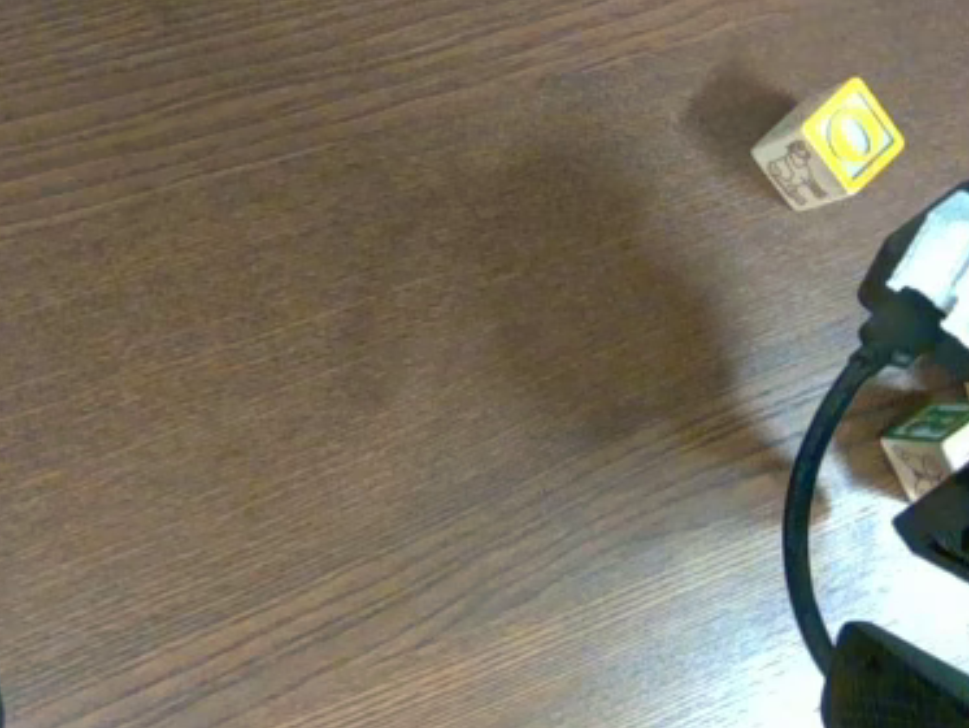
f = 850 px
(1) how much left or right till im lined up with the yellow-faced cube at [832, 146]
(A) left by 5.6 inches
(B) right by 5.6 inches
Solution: (B)
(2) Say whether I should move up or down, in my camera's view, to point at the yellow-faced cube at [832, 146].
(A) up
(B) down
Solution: (A)
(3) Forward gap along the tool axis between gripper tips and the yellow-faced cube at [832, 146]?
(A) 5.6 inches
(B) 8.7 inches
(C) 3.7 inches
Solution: (B)
